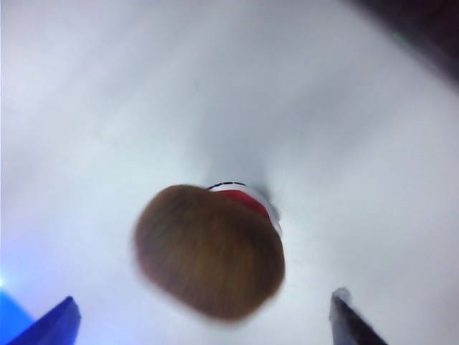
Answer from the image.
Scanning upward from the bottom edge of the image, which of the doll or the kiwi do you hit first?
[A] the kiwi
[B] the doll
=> A
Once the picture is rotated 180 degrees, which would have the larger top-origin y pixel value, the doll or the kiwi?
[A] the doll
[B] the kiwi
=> A
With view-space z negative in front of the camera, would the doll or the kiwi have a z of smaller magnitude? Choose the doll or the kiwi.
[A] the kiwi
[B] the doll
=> A
